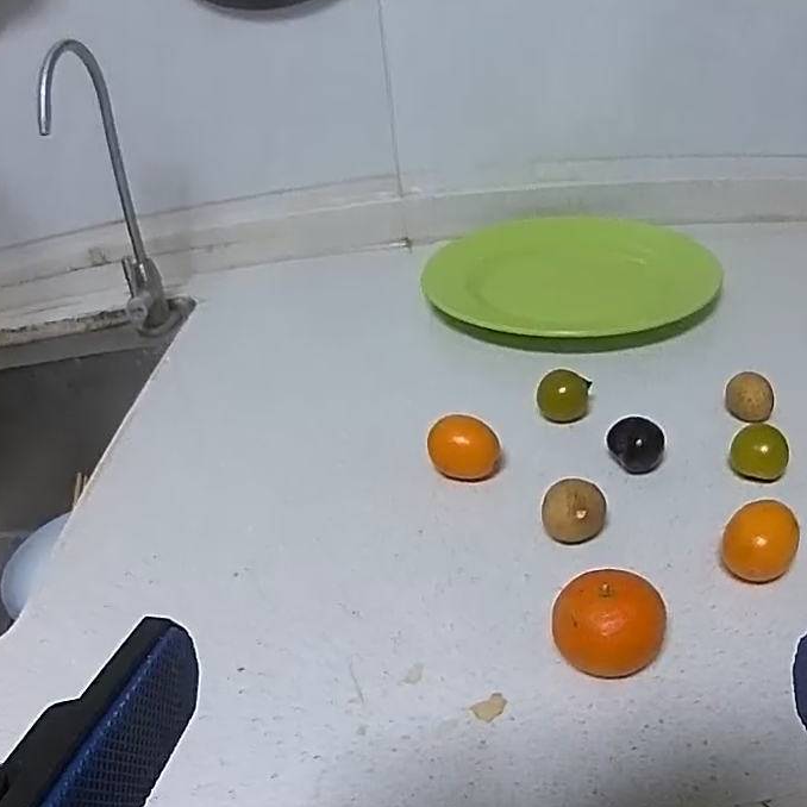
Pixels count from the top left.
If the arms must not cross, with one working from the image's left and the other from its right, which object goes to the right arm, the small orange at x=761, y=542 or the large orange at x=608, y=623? The small orange.
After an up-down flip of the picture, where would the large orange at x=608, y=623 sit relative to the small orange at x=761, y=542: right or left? Left.
